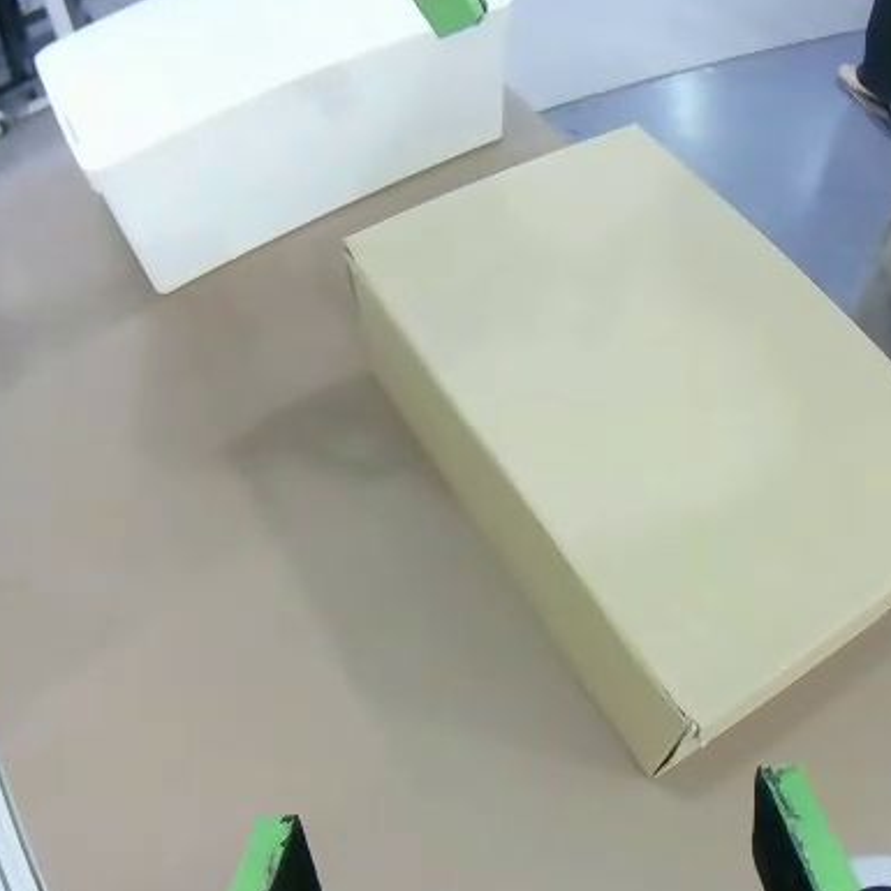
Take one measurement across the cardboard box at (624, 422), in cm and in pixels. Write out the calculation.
Real size ≈ 23.4 cm
Edge pixels: (481, 525), (815, 287)
Apparent size = √((815 − 481)² + (525 − 287)²) = 410 px
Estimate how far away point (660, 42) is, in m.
2.428
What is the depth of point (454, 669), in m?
0.474
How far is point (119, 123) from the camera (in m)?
0.503
